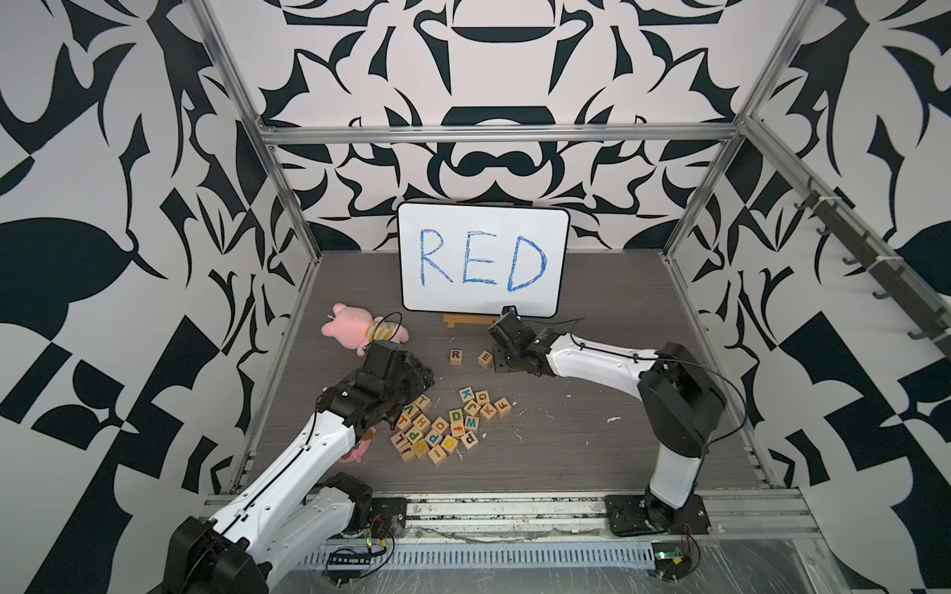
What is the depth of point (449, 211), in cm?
90.2
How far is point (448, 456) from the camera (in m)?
0.827
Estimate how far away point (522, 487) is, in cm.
80.0
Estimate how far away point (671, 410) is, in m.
0.484
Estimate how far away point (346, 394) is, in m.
0.574
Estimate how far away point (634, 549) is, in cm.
72.5
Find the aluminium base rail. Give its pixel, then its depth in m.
(581, 519), 0.765 m
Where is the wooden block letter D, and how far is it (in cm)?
(456, 417), 86.1 cm
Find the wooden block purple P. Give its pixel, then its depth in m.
(469, 439), 0.830 m
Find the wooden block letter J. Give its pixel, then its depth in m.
(471, 408), 0.876 m
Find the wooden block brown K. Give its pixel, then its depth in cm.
(488, 410), 86.8 cm
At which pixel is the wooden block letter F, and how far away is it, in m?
(502, 405), 0.878 m
